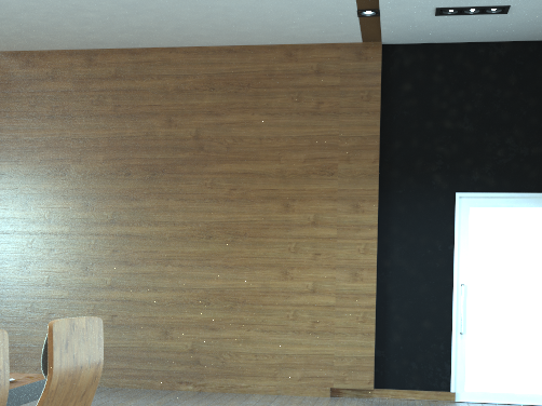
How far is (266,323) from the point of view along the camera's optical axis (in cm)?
1012

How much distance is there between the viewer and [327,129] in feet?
33.5

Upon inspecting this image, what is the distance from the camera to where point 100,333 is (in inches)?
135

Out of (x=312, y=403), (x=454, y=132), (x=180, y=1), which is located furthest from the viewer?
(x=454, y=132)

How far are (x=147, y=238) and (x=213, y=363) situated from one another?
1537mm

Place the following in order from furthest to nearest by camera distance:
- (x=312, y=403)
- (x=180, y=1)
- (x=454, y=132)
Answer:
(x=454, y=132), (x=312, y=403), (x=180, y=1)

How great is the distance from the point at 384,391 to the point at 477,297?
1.37 m

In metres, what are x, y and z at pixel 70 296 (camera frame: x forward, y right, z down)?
(10.43, -2.21, 1.03)

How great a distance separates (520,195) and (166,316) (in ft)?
12.8

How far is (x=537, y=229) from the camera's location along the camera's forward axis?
9.96 m

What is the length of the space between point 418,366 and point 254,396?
1741mm

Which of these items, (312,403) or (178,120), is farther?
(178,120)

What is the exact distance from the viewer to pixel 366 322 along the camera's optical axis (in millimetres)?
9982

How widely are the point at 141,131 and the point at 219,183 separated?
40.8 inches

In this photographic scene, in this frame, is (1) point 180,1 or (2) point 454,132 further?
(2) point 454,132

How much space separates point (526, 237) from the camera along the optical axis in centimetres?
997

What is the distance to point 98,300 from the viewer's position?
10.4 metres

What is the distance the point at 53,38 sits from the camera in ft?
33.2

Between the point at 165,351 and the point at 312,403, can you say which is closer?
the point at 312,403

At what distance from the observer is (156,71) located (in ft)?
34.4

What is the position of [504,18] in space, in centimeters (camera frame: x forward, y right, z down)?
(927, 217, -170)

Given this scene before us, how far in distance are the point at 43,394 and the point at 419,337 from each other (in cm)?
735

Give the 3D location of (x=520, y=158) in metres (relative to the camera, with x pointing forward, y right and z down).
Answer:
(10.01, 2.54, -0.44)
